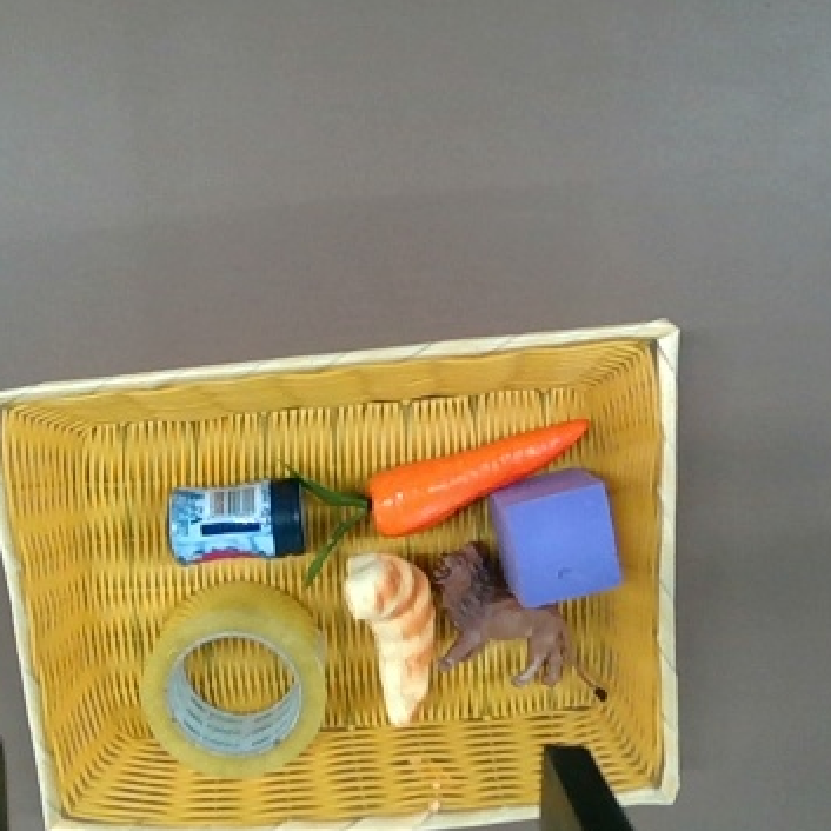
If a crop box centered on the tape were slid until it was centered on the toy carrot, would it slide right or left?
right
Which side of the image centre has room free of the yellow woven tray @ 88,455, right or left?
right
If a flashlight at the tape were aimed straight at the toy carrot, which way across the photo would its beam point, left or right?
right
